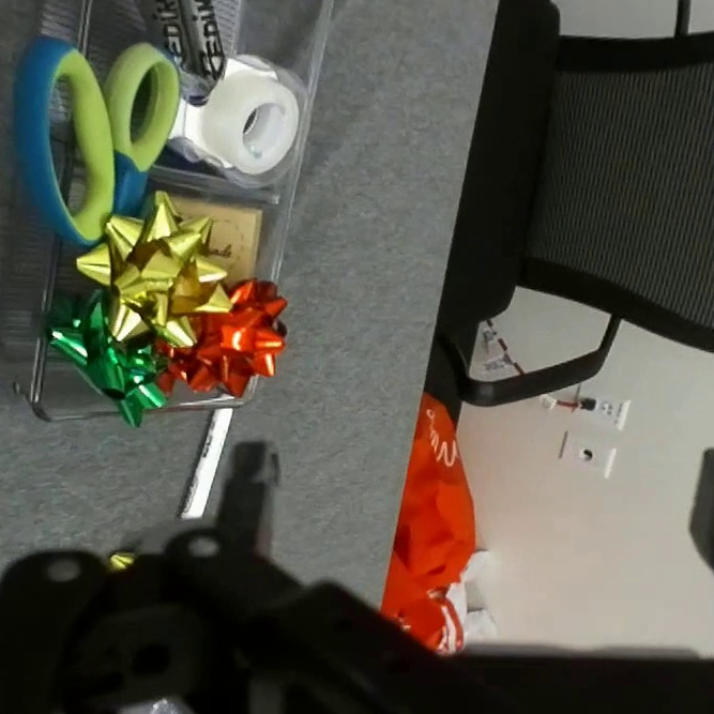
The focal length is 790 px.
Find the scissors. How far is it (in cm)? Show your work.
Position in the image: (121, 130)
Edge pixels: (88, 246), (98, 81)
Size in the image = √((98 - 88)² + (246 - 81)²) = 165 px
Physical size ≈ 6.2 cm
Depth = focal length · physical size / size in the image = 790 · 6.2 / 165 = 29.7 cm
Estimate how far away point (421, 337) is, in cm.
63.6
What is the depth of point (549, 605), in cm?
203.1
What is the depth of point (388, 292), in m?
0.584
